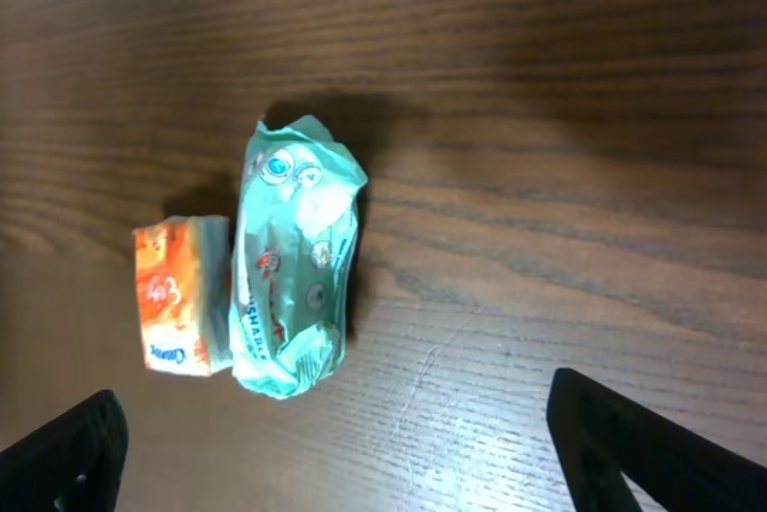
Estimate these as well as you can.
Should a stitched panorama frame go on the left or right edge to reveal more space on the orange packet near column 179, row 246's side of the gripper?
=> Left
Would 'it's to the right of the teal wrapper' be a correct hint for locating the orange packet near column 179, row 246 in this photo?
=> No
